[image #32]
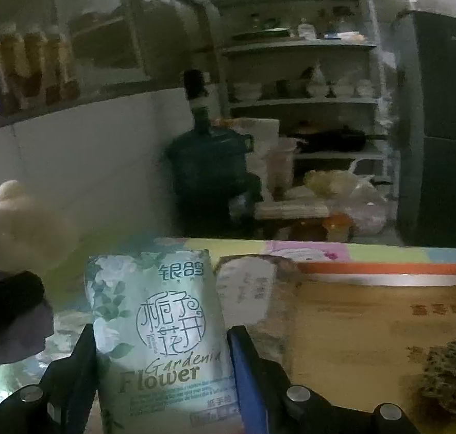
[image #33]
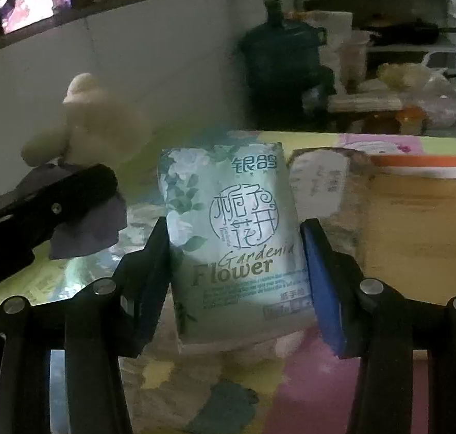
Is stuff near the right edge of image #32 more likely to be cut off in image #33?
yes
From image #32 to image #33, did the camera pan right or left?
left
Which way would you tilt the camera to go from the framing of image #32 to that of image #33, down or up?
down
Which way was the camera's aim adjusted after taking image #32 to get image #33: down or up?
down
